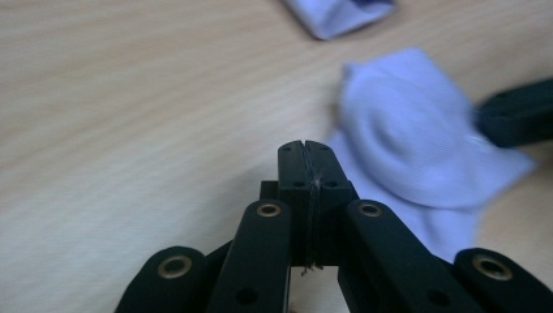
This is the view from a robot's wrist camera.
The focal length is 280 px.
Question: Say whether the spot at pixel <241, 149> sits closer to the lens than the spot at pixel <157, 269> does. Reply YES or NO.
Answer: NO

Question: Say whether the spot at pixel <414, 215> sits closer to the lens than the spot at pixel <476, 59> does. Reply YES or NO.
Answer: YES

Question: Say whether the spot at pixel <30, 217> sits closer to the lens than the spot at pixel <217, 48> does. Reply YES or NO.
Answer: YES

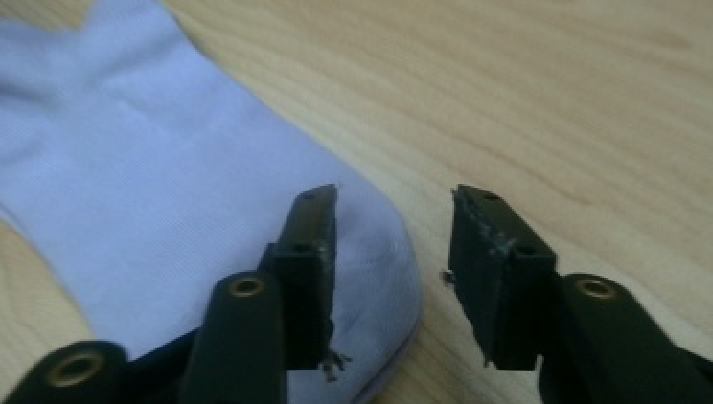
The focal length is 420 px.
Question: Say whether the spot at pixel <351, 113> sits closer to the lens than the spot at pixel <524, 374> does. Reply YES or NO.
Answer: NO

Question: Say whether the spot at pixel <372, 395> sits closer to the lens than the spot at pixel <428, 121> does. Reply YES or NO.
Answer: YES

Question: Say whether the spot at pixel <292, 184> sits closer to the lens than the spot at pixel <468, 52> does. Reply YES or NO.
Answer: YES

